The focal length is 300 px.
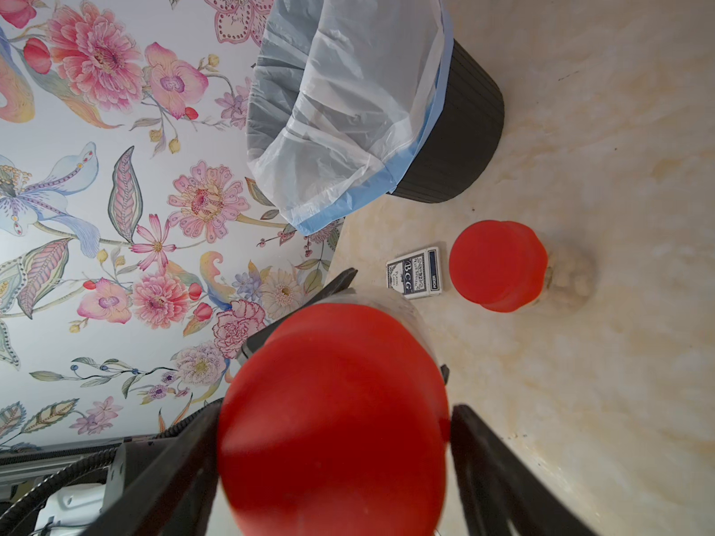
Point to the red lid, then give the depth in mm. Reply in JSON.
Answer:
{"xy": [331, 417], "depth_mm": 77}

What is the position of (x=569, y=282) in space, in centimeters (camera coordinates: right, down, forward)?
(19.3, 1.1, 28.8)

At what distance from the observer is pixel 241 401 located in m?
0.084

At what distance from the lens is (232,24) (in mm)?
500

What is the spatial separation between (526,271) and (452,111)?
189 mm

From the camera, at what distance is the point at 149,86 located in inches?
18.63

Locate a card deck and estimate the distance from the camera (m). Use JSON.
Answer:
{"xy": [415, 276], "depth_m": 0.463}

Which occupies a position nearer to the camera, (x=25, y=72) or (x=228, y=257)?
(x=25, y=72)

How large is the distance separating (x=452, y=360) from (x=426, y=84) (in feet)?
1.023

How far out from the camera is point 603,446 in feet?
0.930

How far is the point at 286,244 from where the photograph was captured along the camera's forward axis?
712 mm

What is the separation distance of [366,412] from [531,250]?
208 mm

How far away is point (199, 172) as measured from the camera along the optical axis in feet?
1.836

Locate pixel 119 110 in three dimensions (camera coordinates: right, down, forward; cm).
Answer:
(-39.8, -24.5, 46.4)

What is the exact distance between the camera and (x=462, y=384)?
399 millimetres

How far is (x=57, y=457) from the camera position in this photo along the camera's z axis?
0.596m

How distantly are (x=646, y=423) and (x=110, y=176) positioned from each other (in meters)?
0.752

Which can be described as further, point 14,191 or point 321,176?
point 14,191

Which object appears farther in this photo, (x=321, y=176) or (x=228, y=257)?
(x=228, y=257)
